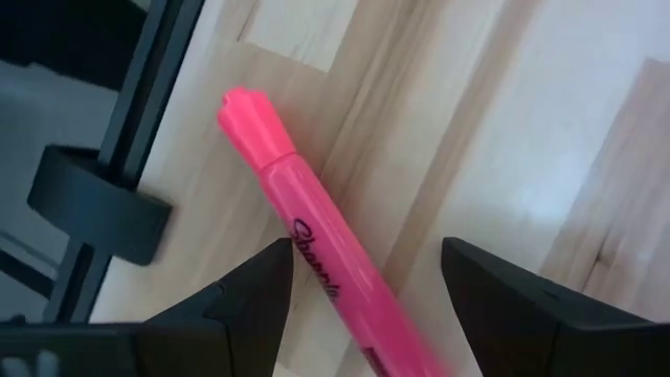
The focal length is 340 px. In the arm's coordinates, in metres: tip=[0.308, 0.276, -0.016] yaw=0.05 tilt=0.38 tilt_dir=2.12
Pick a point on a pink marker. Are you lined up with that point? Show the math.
Pink marker: pixel (399, 355)
Spot straight below the gripper: (369, 247)
Offset right in the picture: about 0.010 m
Offset up in the picture: about -0.024 m
Picture right, in the arm's axes = (cos(yaw), sin(yaw)) = (cos(0.05), sin(0.05)) = (0.999, 0.050)
Picture up, in the arm's axes = (-sin(yaw), cos(yaw)) = (-0.050, 0.999)
Move = offset right * picture right + offset up * picture up = 0.010 * (0.999, 0.050) + (-0.024) * (-0.050, 0.999) = (0.011, -0.023) m
New position = tip + move = (0.308, 0.276) + (0.011, -0.023) = (0.319, 0.253) m
Length of the move = sqrt(0.011^2 + (-0.023)^2) = 0.025 m
Lined up (within 0.02 m)? 0.025 >= 0.02, so no
